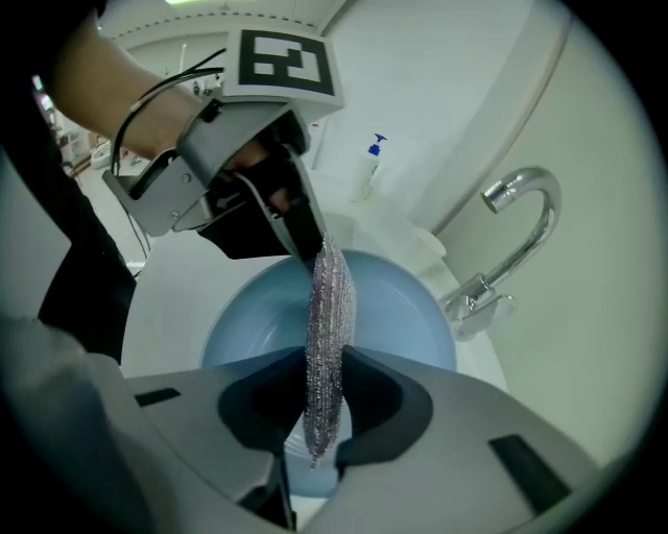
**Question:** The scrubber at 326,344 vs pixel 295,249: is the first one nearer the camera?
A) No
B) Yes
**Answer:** B

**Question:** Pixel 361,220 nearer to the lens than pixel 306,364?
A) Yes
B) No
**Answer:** B

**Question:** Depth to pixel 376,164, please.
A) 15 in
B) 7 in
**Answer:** A

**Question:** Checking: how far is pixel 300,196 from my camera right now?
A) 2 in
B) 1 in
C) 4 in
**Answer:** C

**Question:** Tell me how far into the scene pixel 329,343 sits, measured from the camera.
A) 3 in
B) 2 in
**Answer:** A

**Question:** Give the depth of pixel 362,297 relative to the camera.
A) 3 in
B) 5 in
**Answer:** B

